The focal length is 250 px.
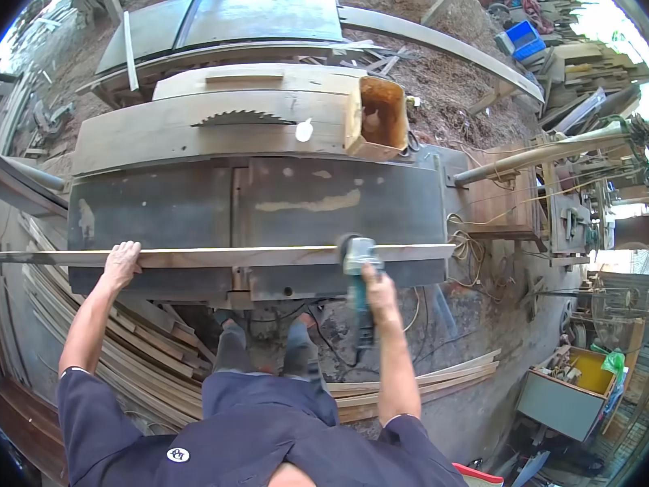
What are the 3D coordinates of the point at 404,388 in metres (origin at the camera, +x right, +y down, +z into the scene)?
(0.156, 0.284, 0.411)

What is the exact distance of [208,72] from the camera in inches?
20.57

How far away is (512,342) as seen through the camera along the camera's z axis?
182.5 cm

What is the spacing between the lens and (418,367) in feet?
5.11

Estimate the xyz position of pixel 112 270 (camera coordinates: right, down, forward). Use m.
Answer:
(-0.469, 0.060, 0.400)

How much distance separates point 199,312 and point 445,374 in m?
1.87

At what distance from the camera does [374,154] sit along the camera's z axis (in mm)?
544

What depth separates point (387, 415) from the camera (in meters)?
0.39

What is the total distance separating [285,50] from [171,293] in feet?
3.34

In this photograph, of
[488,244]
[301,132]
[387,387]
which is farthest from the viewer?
[488,244]

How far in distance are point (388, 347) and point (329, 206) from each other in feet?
1.22

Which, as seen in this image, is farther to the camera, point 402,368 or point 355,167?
point 355,167

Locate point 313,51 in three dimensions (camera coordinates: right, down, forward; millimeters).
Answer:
(-52, -830, 843)

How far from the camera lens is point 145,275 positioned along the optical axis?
0.56 m

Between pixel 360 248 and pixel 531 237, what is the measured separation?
160.0cm

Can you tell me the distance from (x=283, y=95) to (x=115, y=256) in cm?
58.9

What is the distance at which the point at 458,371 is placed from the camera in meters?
1.63

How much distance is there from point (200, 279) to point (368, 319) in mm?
416

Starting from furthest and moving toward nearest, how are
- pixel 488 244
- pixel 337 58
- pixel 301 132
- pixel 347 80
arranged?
pixel 488 244 > pixel 337 58 > pixel 347 80 > pixel 301 132

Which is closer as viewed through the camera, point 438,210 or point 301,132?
point 301,132

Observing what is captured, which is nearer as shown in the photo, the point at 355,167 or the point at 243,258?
the point at 243,258

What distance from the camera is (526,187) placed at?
48.36 inches

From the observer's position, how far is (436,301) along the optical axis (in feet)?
5.26
